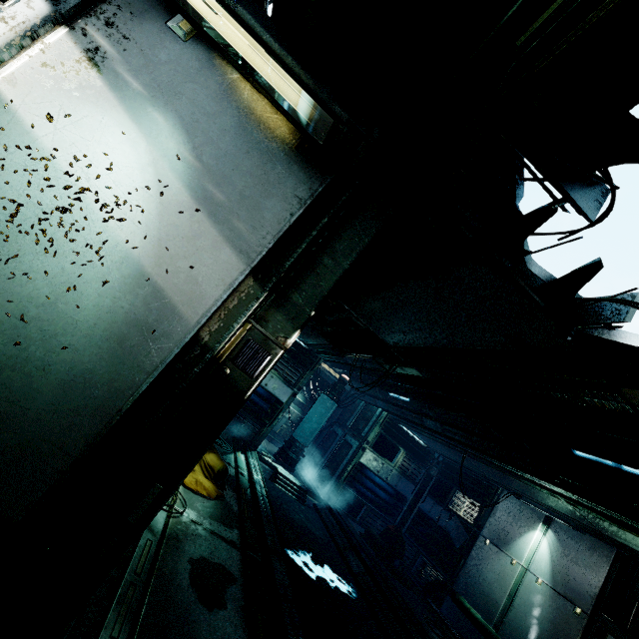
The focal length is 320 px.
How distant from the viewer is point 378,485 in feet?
44.8

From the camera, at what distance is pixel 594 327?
2.79m

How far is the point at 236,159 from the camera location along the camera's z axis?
77.2 inches

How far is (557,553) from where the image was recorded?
29.0ft

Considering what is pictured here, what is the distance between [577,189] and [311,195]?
1.58 m

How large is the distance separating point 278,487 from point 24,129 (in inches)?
474

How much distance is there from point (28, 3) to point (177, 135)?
0.92 meters

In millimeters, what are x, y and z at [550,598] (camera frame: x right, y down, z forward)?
(6019, 7267, 8320)

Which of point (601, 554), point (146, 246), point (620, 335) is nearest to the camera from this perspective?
point (146, 246)

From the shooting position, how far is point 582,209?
1872mm

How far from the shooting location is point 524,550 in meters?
9.48

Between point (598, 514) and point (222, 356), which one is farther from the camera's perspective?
point (598, 514)

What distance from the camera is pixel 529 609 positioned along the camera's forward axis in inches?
335

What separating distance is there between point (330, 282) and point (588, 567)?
36.8 feet

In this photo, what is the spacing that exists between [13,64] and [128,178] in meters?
0.76

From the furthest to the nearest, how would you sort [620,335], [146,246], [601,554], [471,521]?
[471,521], [601,554], [620,335], [146,246]

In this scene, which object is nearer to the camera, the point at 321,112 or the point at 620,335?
the point at 321,112

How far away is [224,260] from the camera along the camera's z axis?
1.90 m

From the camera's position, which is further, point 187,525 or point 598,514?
point 598,514

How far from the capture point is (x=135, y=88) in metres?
1.82

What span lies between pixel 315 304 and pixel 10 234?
1.62 m

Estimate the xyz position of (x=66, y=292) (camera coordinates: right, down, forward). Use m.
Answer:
(-1.24, -0.13, 1.57)

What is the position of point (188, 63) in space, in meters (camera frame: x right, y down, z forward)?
(-0.79, -1.54, 1.92)
